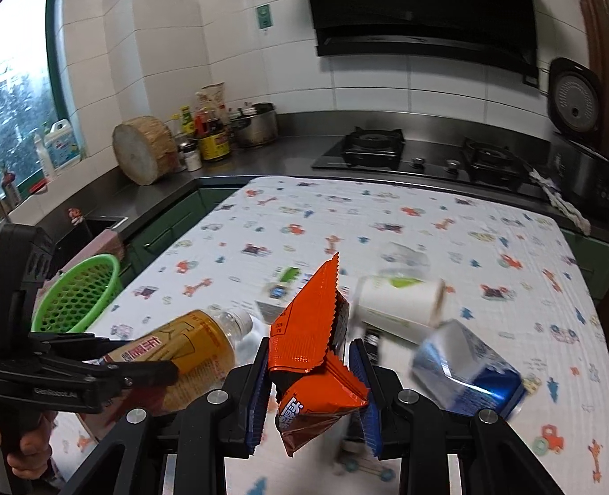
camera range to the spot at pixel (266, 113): 107.5 cm
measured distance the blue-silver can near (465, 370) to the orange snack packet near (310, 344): 17.1 cm
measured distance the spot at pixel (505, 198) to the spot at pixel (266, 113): 95.7 cm
